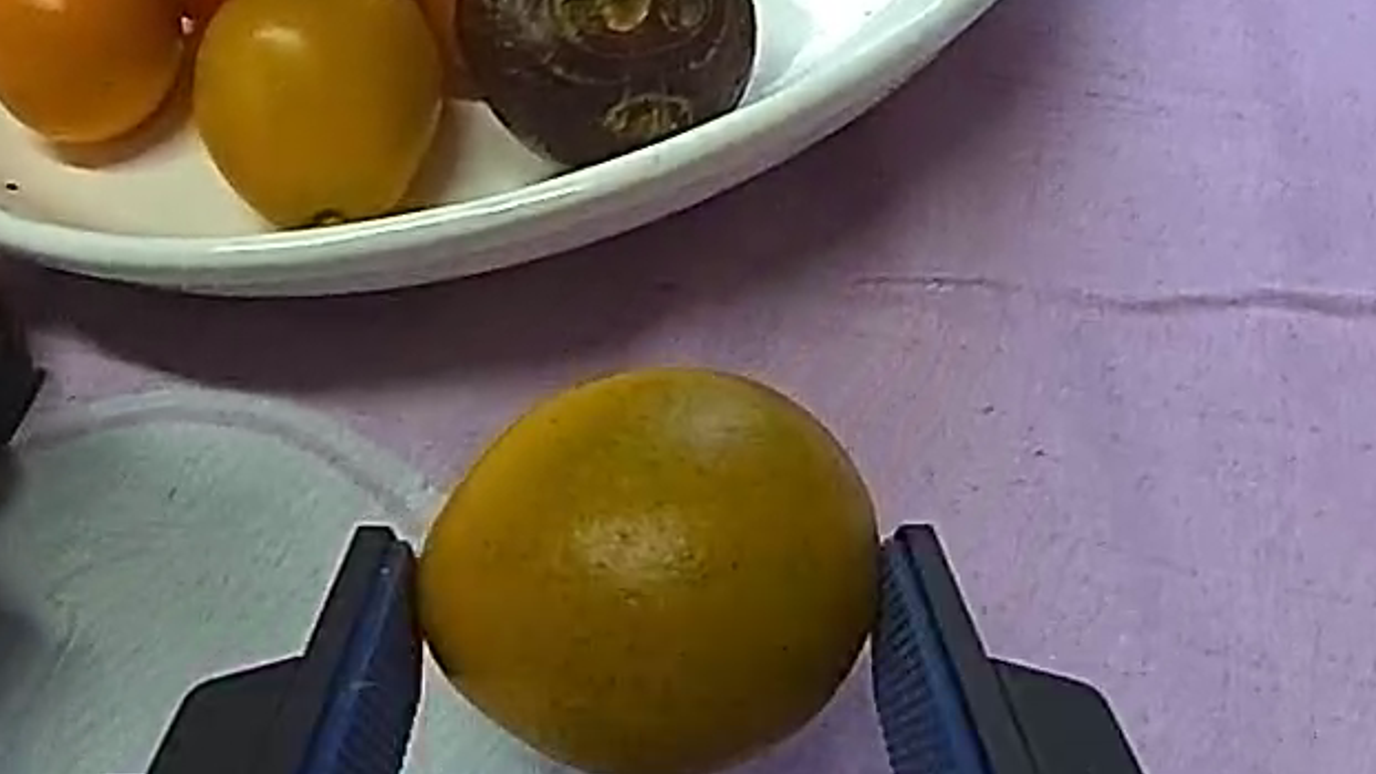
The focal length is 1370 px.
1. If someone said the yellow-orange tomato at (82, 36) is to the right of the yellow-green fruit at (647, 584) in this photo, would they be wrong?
Yes.
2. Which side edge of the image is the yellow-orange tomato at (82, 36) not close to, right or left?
Right.
